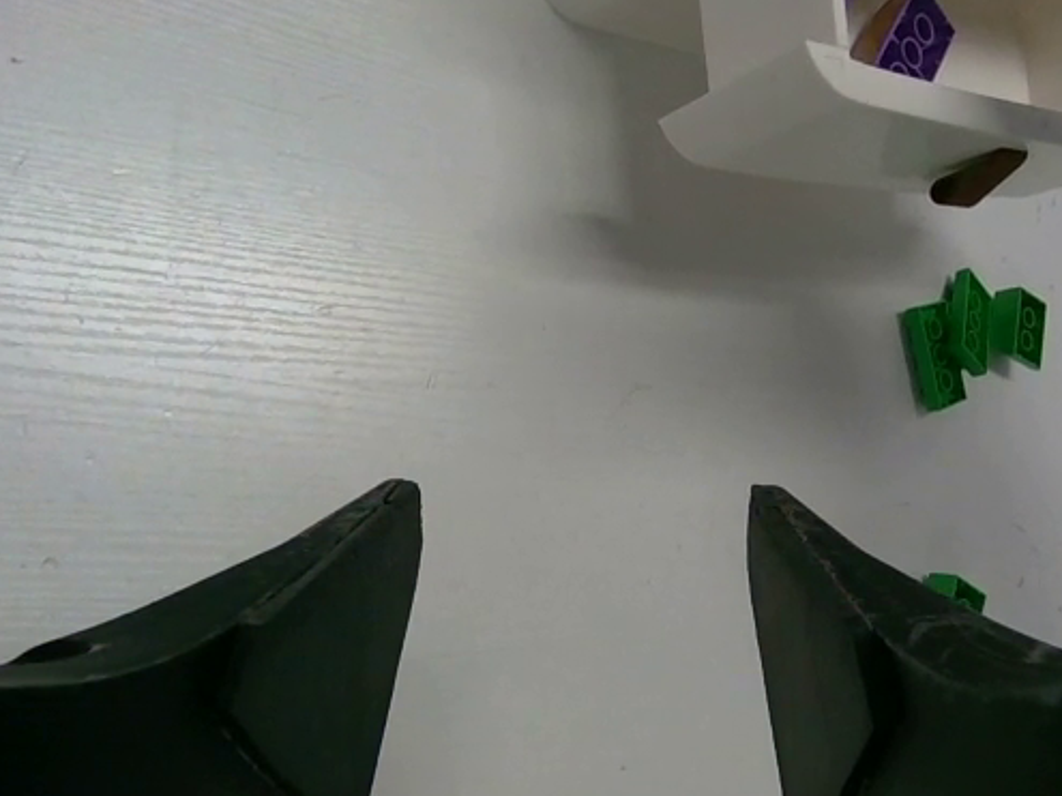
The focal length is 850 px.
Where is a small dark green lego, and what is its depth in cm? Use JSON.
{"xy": [1020, 314], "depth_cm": 54.3}
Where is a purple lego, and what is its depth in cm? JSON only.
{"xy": [906, 39], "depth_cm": 35.5}
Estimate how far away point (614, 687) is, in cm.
37.7
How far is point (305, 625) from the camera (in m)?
0.094
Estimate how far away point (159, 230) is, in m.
0.290
